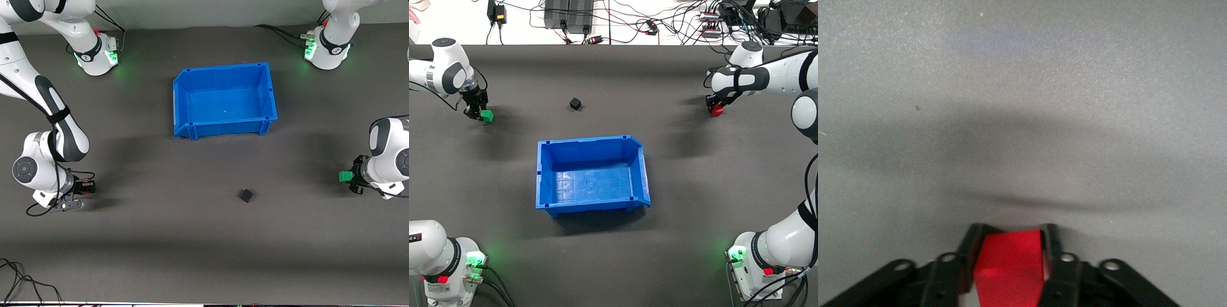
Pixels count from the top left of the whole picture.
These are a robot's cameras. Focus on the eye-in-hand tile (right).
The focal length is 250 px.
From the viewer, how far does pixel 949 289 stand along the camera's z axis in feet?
0.29

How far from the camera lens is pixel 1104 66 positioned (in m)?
0.13

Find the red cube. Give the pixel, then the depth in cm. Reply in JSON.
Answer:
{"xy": [1008, 265], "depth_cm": 12.5}

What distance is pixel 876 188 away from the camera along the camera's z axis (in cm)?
14.9

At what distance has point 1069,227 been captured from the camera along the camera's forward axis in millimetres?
152

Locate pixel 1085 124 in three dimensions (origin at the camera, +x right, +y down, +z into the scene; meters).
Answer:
(0.035, -0.017, 0.140)

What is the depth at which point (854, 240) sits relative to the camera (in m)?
0.16

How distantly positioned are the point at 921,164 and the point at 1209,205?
17.5 cm

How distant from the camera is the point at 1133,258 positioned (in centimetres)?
15.6

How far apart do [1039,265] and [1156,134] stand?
97 mm

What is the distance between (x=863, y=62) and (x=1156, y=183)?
7.14 inches

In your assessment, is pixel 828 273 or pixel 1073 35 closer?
pixel 1073 35

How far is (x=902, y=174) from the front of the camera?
0.15 m

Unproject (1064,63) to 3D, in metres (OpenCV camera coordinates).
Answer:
(0.022, -0.050, 0.134)

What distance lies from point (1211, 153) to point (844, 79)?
0.702 ft

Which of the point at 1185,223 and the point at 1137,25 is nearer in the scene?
the point at 1137,25

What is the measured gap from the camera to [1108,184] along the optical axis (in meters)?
0.15
